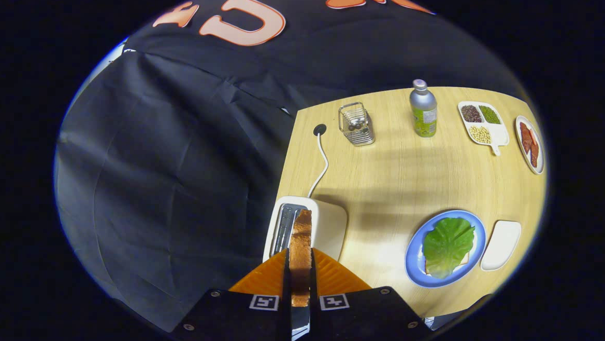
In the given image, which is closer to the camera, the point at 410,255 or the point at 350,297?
the point at 350,297

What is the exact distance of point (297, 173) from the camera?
2.010 feet

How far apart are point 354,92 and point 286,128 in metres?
0.482

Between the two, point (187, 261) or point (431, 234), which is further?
point (187, 261)

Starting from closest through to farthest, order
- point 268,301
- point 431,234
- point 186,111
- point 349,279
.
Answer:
1. point 268,301
2. point 349,279
3. point 431,234
4. point 186,111

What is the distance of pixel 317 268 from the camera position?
0.101 metres

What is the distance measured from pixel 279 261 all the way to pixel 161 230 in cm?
66.2

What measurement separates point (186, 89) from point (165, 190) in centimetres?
54.9

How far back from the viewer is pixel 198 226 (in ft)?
1.957

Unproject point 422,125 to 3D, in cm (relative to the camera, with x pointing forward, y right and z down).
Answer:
(31.5, 28.1, -12.8)

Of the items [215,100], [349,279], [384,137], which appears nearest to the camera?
[349,279]

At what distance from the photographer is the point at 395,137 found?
1.388 feet

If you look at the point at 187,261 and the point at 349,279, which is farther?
the point at 187,261

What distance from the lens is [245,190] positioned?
84.9 centimetres

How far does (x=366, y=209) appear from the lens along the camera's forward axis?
40.3 cm

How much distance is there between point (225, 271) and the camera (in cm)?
61.2

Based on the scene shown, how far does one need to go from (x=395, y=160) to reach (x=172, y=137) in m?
0.845

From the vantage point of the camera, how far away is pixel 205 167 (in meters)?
0.693

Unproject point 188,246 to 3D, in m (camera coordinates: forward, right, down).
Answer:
(0.528, -0.481, 0.355)

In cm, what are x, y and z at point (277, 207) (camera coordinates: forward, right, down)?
(37.7, -5.8, 9.7)

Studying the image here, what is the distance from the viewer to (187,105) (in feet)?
2.067

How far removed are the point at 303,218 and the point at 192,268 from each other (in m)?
0.736

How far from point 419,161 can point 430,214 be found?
15.2 centimetres
